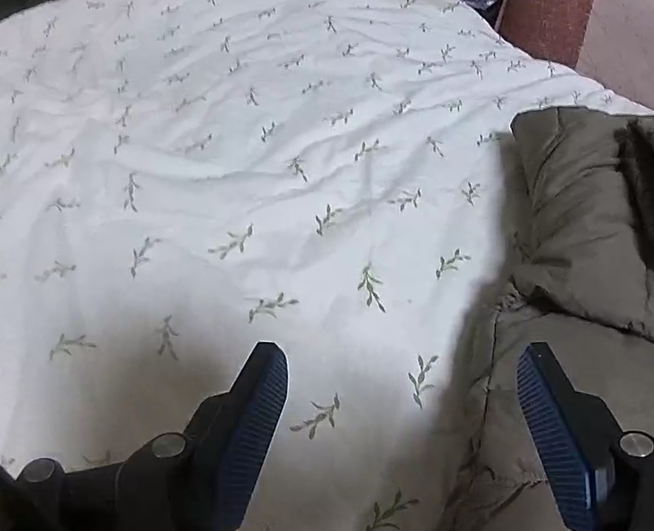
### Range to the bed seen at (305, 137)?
32 cm

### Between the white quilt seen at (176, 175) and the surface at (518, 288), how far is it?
21 cm

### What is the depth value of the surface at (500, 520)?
13 cm

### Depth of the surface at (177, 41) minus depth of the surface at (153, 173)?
12 cm

